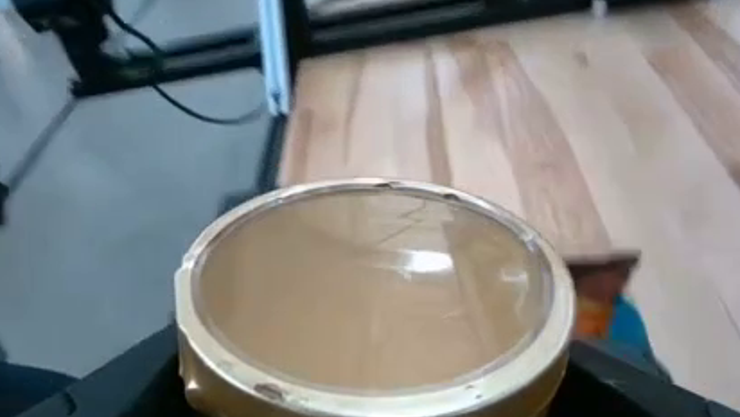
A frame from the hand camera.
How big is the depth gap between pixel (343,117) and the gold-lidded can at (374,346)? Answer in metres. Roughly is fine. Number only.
0.47
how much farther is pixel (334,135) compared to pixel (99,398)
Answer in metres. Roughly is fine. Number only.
0.46
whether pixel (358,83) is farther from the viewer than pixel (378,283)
Yes
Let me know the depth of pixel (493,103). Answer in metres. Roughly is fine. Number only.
0.53
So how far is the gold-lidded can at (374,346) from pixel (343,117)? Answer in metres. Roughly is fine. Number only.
0.49
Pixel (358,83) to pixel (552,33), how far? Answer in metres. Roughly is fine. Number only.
0.20
